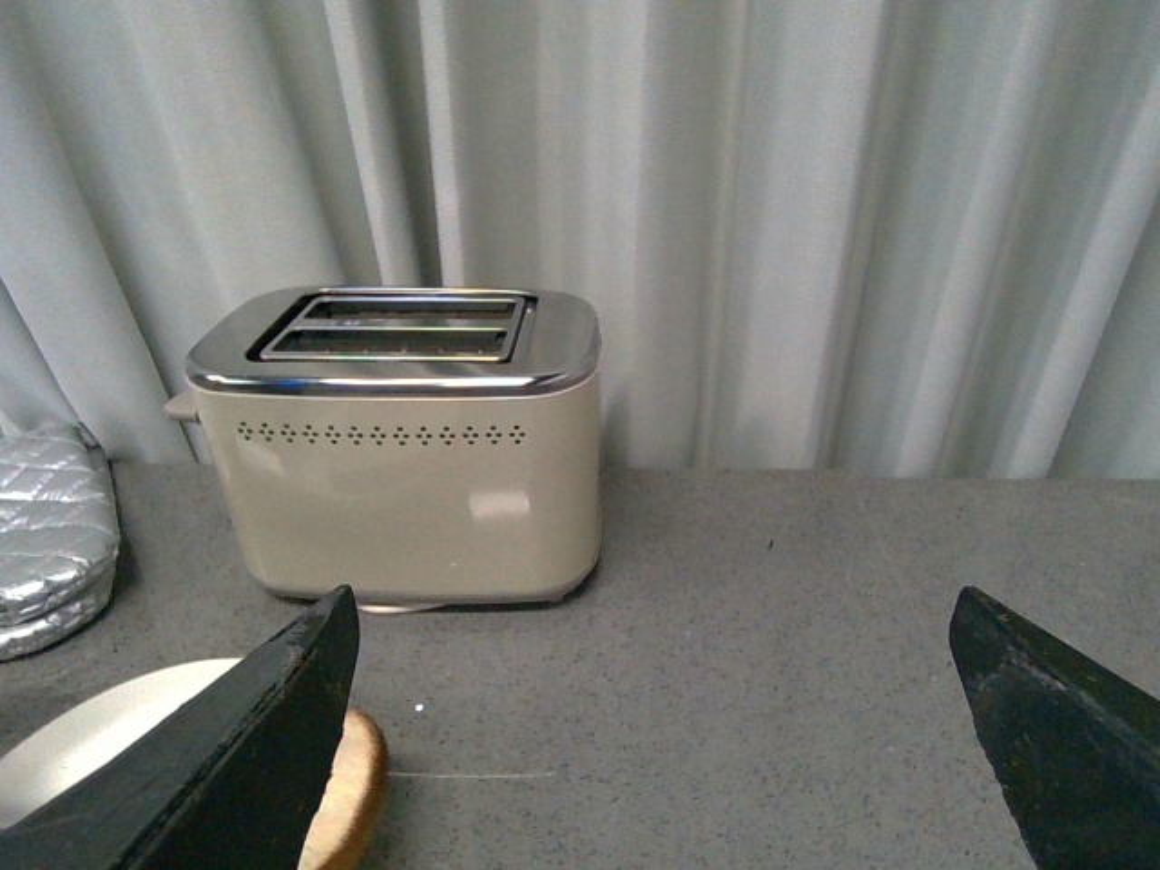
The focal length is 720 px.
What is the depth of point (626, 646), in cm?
46.7
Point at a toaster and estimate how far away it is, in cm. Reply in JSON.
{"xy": [405, 435], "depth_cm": 41.4}
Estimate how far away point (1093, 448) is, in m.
0.65
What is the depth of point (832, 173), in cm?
51.5
